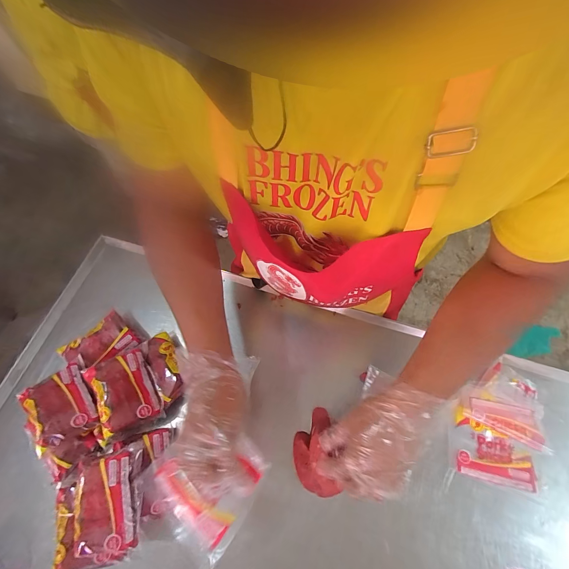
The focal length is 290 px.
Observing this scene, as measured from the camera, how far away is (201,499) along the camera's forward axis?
0.400 metres

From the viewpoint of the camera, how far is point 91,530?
0.418 metres

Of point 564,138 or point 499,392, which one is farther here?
point 499,392

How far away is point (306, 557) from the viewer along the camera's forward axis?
476mm

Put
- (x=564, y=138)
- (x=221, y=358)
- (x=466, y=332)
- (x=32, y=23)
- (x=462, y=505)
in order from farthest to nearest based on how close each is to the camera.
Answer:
(x=32, y=23)
(x=462, y=505)
(x=221, y=358)
(x=466, y=332)
(x=564, y=138)

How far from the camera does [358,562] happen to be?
0.467 meters

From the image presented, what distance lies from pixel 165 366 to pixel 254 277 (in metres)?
0.250

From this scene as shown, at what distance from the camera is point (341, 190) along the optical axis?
0.260m

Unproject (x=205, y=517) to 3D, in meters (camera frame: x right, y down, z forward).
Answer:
(-0.106, 0.314, 0.388)

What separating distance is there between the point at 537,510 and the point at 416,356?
0.364 metres

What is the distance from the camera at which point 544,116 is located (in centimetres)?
18.4

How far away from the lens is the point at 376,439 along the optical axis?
396 millimetres

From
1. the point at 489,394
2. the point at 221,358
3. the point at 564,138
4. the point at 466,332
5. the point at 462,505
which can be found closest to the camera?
the point at 564,138

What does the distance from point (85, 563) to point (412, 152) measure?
0.704 meters

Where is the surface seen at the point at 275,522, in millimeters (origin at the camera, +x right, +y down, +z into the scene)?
(-16, 414, 501)

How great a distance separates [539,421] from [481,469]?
0.143 meters

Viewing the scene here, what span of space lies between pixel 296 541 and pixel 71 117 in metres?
1.231

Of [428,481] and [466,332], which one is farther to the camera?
[428,481]

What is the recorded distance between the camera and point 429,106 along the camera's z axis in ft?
0.636

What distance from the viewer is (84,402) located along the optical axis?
1.640 feet

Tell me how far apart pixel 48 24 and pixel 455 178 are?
0.991 meters

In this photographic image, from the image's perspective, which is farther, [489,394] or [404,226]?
[489,394]

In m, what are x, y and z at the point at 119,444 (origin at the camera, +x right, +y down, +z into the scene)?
(-0.286, 0.277, 0.500)
